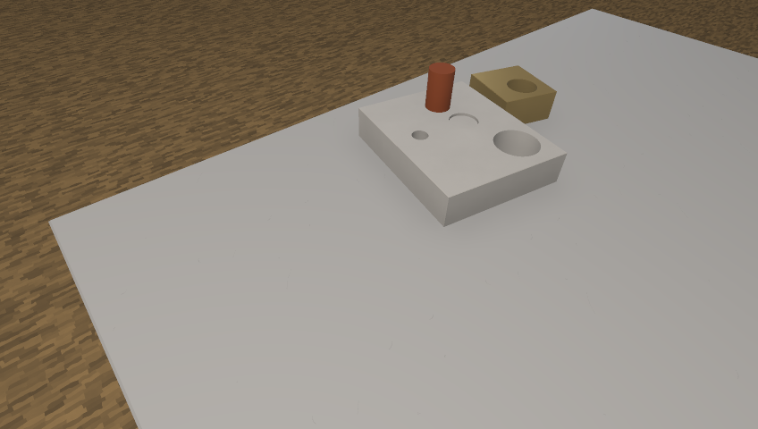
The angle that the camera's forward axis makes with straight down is 47°.
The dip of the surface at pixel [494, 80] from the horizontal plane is 0°.
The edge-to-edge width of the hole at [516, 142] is 2 inches.
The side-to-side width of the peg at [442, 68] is 1 inch.
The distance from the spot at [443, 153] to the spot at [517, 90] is 8 inches.
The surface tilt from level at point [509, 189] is 90°.
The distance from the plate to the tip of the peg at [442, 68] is 2 inches.
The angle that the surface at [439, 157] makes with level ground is 0°.
